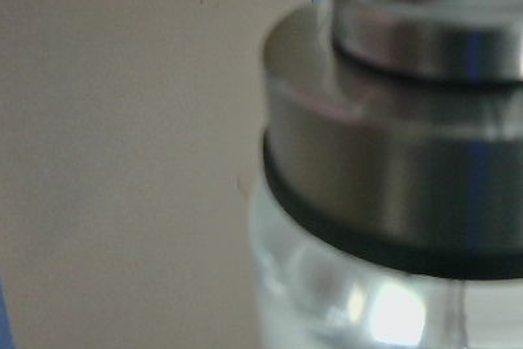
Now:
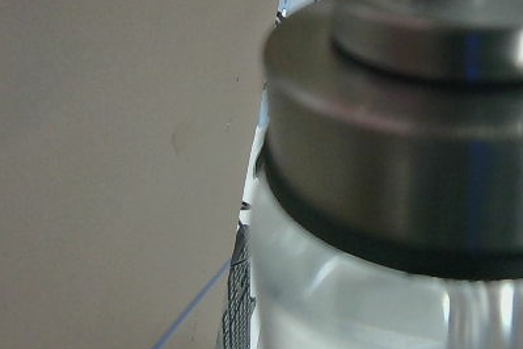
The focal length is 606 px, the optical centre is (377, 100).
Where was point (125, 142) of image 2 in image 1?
[192, 202]
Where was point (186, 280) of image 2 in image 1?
hidden
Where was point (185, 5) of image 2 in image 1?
[219, 61]
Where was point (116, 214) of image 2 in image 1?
[201, 271]
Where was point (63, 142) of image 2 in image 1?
[132, 218]
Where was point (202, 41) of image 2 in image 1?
[245, 88]
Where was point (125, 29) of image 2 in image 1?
[165, 99]
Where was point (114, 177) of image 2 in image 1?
[191, 237]
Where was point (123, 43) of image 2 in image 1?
[167, 113]
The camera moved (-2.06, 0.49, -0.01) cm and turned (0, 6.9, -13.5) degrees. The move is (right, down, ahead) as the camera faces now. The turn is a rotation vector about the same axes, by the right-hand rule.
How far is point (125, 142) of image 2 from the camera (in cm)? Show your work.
In image 1: (192, 202)
Lens distortion: small
Corrected for the turn = (192, 202) rotated by (0, -6.9, 13.5) degrees = (89, 150)
Parallax in x = 89 - 125 = -36 px
Pixels from centre = 89 - 377 = -288 px
Depth = (focal length * move right - pixels from centre * move ahead) / parallax = (606 * (-2.06) - (-288) * (-0.01)) / (-36) = (-1248.36 - 2.88) / (-36) = -1251.24 / (-36) = 34.8 cm
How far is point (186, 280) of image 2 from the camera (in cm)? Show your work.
In image 1: hidden, so can't triangulate
Depth ≈ 52.6 cm
